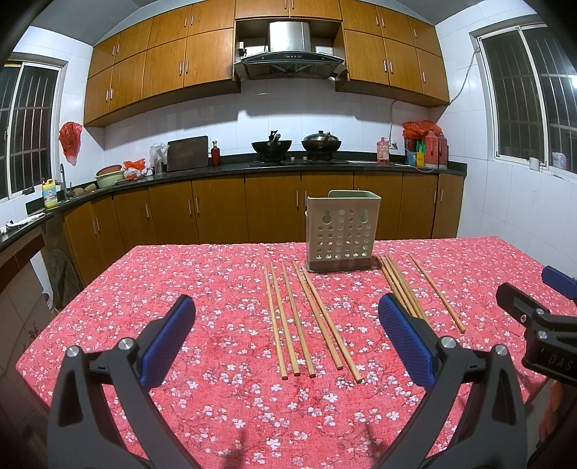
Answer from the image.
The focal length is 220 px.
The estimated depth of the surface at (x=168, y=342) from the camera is 0.08 meters.
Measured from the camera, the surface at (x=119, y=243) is 1.46 meters away.
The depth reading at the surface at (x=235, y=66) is 1.31 meters.
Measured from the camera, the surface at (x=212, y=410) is 0.16 meters away.
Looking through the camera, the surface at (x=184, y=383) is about 0.18 meters away.
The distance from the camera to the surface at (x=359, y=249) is 0.40 meters.
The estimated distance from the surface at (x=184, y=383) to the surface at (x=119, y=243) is 1.81 meters.
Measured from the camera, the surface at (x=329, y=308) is 0.31 meters away.
